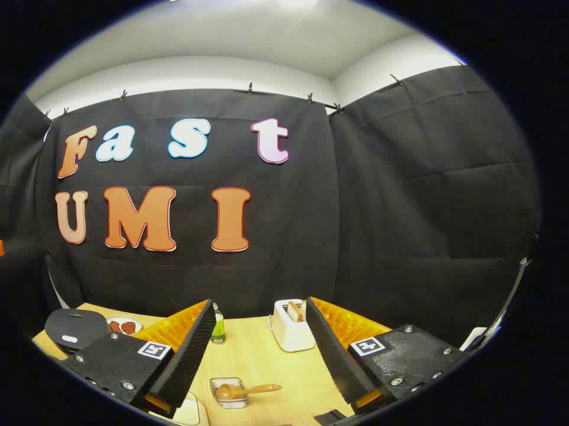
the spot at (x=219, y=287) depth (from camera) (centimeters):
77.2
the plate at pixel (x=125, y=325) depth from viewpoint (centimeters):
43.7
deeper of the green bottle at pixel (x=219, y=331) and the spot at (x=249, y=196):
spot at (x=249, y=196)
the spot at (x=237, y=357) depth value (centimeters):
44.8
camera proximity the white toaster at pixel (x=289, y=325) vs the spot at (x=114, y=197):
white toaster at pixel (x=289, y=325)
